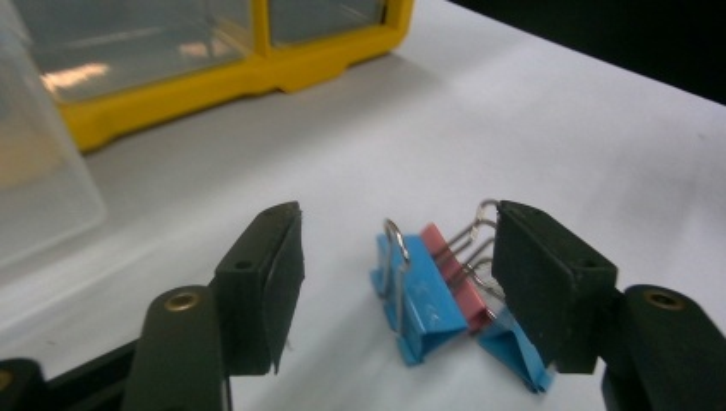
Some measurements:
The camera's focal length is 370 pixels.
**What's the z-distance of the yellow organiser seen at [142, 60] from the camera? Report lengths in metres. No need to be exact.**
roughly 0.19 m

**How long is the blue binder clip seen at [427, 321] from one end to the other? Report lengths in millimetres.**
roughly 46 mm

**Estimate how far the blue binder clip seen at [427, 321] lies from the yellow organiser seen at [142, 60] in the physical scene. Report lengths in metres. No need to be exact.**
roughly 0.19 m

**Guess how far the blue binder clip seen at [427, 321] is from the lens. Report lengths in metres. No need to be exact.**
roughly 0.12 m

